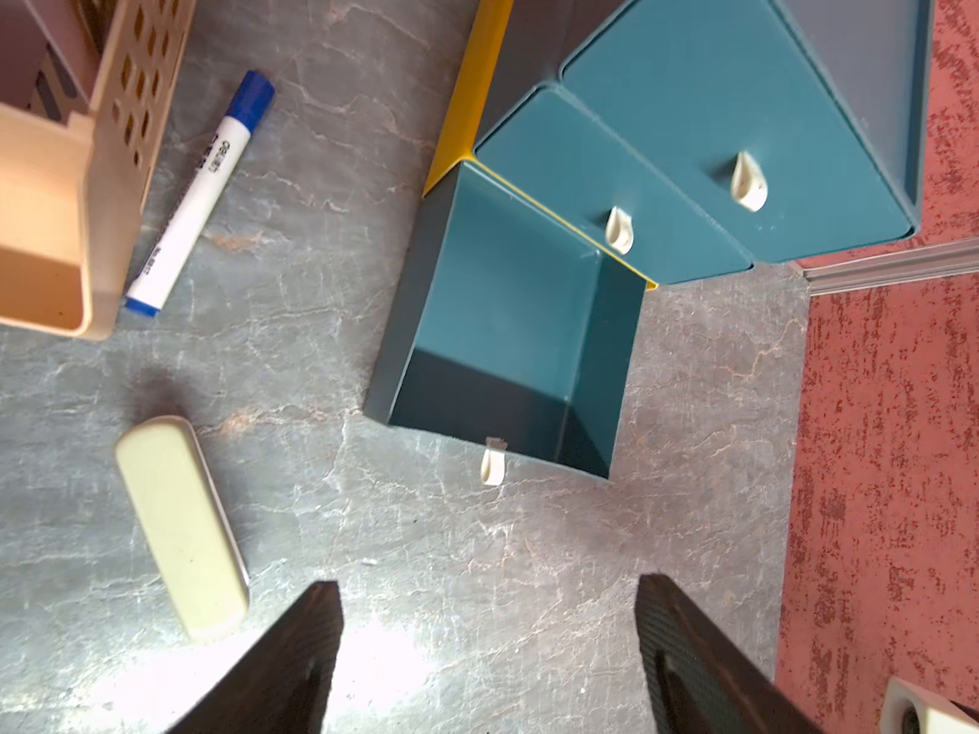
sideways move to the white marker near (153, 284) (cm; count left as positive) ... 17.4
end effector to the drawer near (553, 151) axial (cm) ... 18.2
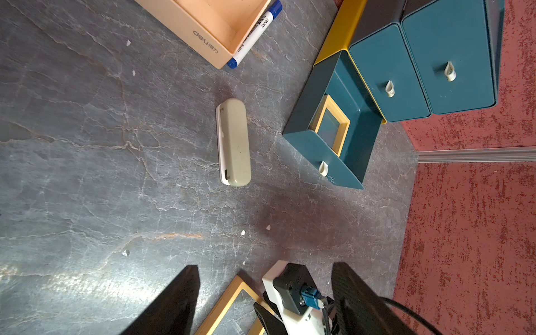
sideways move to the white marker near (272, 14) (cm; positive means left) ... -1.1
end effector to the drawer near (380, 55) axial (cm) ... 27.5
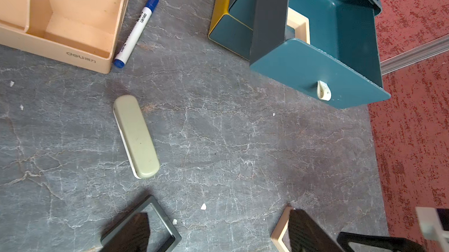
sideways move to the grey-green eraser-like block near (135, 134) (cm; count left as positive) ... 10.7
end effector to the grey-green eraser-like block near (135, 134) axial (cm) ... 14.7
